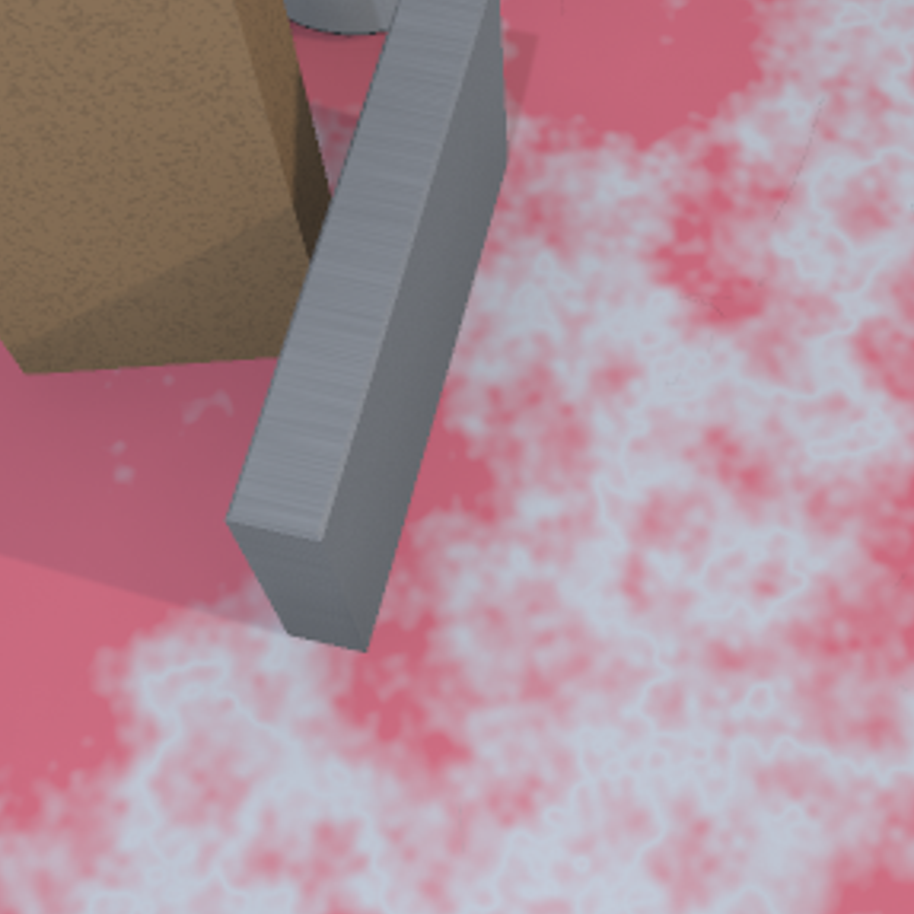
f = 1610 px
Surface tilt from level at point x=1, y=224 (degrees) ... 90°
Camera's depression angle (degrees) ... 67°
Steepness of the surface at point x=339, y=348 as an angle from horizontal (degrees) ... 0°
